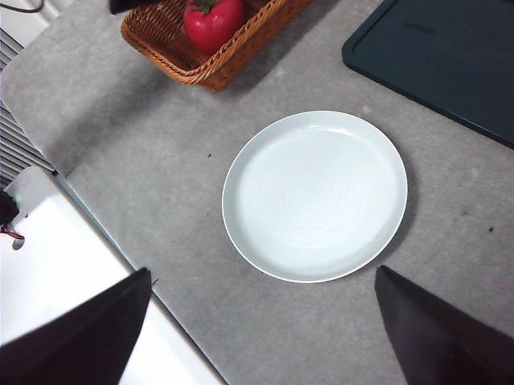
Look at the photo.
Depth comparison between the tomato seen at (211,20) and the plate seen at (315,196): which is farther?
the tomato

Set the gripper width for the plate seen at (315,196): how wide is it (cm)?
about 18.4 centimetres

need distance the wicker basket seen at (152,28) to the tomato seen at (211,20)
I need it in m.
about 0.120 metres

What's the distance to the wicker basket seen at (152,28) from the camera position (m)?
about 0.521 metres

